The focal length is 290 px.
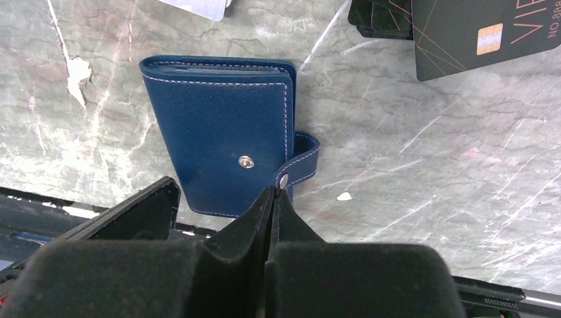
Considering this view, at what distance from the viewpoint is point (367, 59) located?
135 millimetres

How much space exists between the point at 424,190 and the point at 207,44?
158 mm

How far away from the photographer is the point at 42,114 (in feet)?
0.580

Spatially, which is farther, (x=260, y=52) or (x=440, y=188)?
(x=440, y=188)

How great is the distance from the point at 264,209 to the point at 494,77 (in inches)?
4.90

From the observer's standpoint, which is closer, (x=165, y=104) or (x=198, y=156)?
(x=165, y=104)

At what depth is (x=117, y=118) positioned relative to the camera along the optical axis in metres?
0.174

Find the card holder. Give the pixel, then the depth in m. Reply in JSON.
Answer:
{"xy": [218, 126], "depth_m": 0.144}

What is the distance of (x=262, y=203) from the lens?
0.116 meters

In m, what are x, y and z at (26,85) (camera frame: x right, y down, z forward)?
(-0.150, -0.041, 0.164)

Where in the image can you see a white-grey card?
(198,6)

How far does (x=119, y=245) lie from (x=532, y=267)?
31.5 cm

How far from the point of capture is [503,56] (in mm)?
118

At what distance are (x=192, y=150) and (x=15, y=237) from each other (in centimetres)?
25.4

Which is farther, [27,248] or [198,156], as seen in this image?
[27,248]

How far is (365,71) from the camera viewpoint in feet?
0.457

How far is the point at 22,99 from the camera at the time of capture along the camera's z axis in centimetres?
17.1

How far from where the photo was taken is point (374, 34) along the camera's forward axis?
0.406 feet

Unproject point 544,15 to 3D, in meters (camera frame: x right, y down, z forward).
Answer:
(0.097, -0.053, 0.107)
